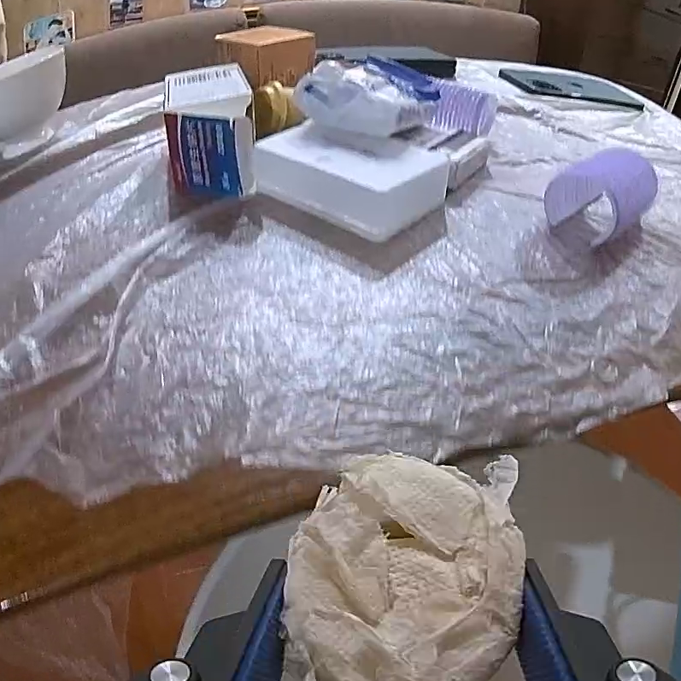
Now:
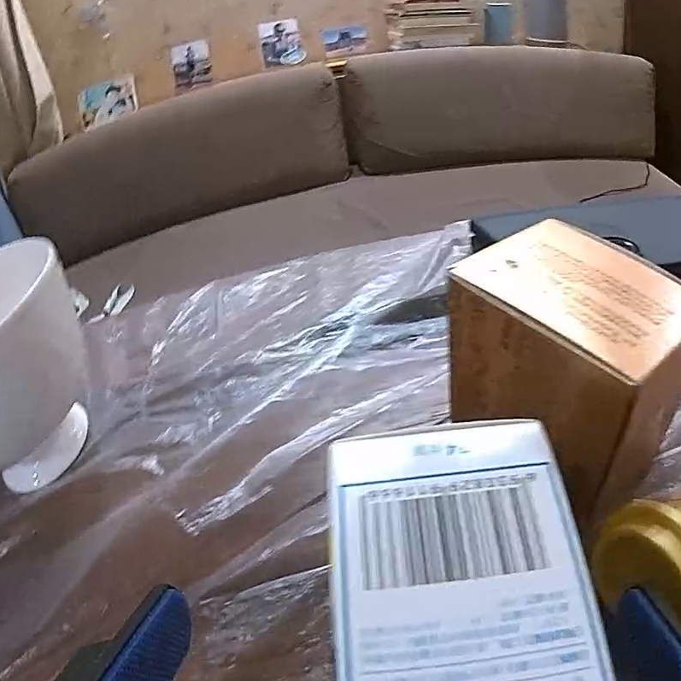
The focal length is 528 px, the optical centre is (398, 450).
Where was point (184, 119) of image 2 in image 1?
[118, 46]
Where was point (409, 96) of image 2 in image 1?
hidden
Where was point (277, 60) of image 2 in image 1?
[201, 3]
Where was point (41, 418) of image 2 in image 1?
[39, 109]
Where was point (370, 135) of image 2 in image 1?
hidden
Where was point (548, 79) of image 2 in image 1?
[436, 29]
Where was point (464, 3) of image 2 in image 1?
out of view
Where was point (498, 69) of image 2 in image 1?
[391, 18]
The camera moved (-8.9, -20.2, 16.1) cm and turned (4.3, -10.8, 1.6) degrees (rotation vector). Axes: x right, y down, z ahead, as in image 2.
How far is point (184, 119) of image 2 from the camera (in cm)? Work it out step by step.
Same point in image 1: (118, 46)
Lens distortion: too large to triangulate
Depth by eye ≈ 105.0 cm
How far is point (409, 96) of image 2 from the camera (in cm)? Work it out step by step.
Same point in image 1: hidden, so can't triangulate
Depth by eye ≈ 114.9 cm
